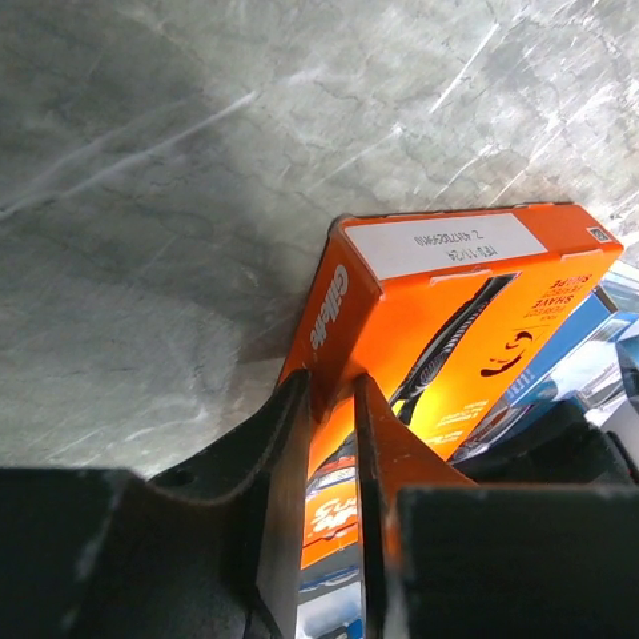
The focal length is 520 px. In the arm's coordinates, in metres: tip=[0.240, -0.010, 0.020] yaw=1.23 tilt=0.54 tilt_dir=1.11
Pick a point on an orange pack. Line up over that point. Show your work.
Orange pack: pixel (439, 305)
Spot straight below the gripper: (335, 384)
Error right in the picture ≈ 0.028 m
Error up in the picture ≈ 0.027 m
Picture right, in the arm's axes = (cos(yaw), sin(yaw)) = (cos(1.23), sin(1.23)) = (0.334, 0.942)
Picture up, in the arm's axes = (-sin(yaw), cos(yaw)) = (-0.942, 0.334)
Move = error right × picture right + error up × picture up = 0.028 × (0.334, 0.942) + 0.027 × (-0.942, 0.334) = (-0.016, 0.035) m
Target = tip + move = (0.240, -0.010) + (-0.016, 0.035) = (0.224, 0.025) m
Distance to move = √((-0.016)² + 0.035²) = 0.038 m
Lined up to begin with (within 0.02 m)? 0.038 ≥ 0.02, so no
